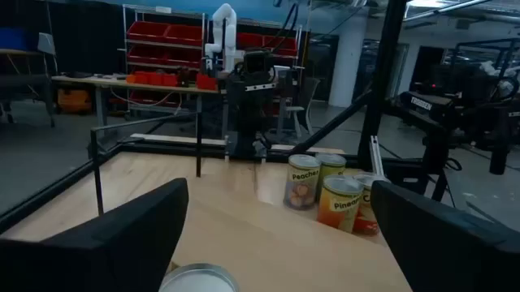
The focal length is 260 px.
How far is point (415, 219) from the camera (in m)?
0.08
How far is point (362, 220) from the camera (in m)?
0.48
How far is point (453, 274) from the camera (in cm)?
6.9
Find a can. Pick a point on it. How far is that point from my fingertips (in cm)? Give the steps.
Where the fingertips would meet: at (286, 194), depth ≈ 11.0 cm
Can: at (342, 190), depth ≈ 43.1 cm
Forward = object depth − fingertip depth = 43.1 − 11.0 = 32.1 cm
Right of the fingertips ≈ 12.2 cm
Down from the fingertips ≈ 5.0 cm
Straight-line distance = √(forward² + right² + down²) = √(32.1² + 12.2² + 5.0²) = 34.7 cm
